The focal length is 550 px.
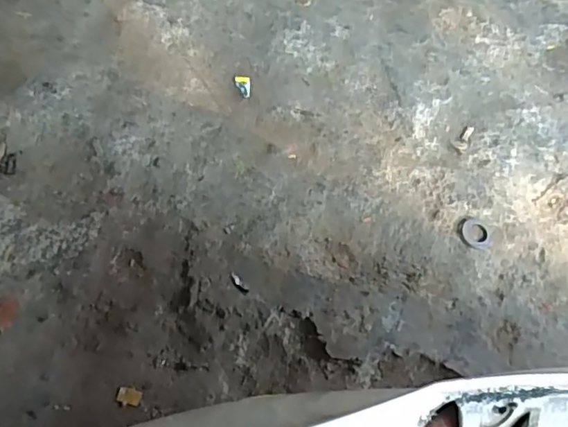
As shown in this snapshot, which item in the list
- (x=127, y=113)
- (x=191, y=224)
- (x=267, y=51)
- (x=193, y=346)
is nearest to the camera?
(x=193, y=346)

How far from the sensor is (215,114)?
869mm

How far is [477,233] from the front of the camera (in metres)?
0.77

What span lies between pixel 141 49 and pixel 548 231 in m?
0.69

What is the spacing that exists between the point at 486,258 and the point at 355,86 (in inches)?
13.68

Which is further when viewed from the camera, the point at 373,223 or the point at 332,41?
the point at 332,41

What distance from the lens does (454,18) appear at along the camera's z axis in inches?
39.57

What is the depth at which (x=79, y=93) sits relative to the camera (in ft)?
2.80

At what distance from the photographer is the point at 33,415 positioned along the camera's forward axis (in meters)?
0.62

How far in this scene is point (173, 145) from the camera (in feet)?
2.70

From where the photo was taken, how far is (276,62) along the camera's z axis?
3.065 feet

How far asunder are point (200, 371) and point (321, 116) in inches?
16.93

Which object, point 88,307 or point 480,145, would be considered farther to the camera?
point 480,145

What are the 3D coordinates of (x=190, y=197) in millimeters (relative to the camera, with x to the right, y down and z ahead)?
(-130, -23, 766)

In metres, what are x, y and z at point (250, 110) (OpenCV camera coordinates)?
(-0.053, -0.162, 0.874)

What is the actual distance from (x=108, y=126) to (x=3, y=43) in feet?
0.79

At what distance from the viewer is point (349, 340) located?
662mm

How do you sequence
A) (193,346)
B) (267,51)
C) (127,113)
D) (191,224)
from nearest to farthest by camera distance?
(193,346) < (191,224) < (127,113) < (267,51)

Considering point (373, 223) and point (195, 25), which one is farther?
point (195, 25)

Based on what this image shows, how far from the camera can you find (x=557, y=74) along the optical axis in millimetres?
964

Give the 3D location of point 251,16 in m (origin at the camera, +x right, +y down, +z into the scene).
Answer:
(-0.058, -0.352, 0.991)

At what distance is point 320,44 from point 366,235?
37.2 cm

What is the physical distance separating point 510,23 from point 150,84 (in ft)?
2.16
